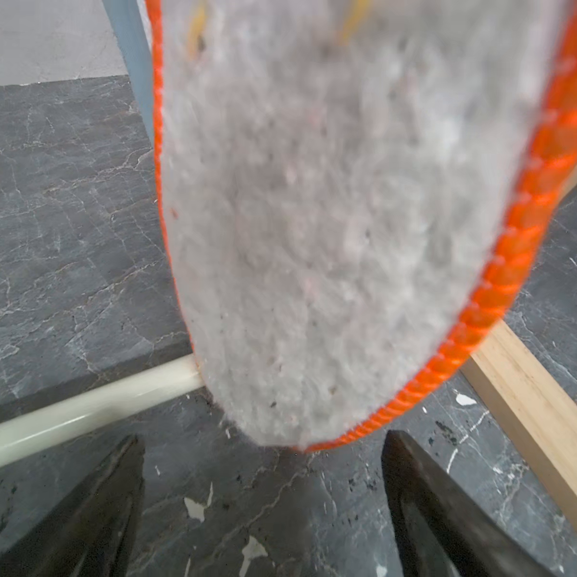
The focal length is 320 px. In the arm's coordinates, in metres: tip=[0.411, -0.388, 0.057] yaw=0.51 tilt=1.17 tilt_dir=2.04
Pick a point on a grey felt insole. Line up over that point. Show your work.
Grey felt insole: at (329, 224)
Spot straight below the gripper: (257, 483)
Error right in the image ≈ 0.004 m
Error up in the image ≈ 0.016 m
Image right, in the arm's axes = (cos(yaw), sin(yaw)) = (cos(0.51), sin(0.51)) = (0.873, 0.488)
Image up, in the arm's axes = (-sin(yaw), cos(yaw)) = (-0.488, 0.873)
Move = error right × image right + error up × image up = 0.004 × (0.873, 0.488) + 0.016 × (-0.488, 0.873) = (-0.004, 0.016) m
Target = tip + move = (0.411, -0.388) + (-0.004, 0.016) = (0.407, -0.372) m
Distance to move = √((-0.004)² + 0.016²) = 0.016 m
Lined up before the move (within 0.02 m)? 0.016 < 0.02, so yes
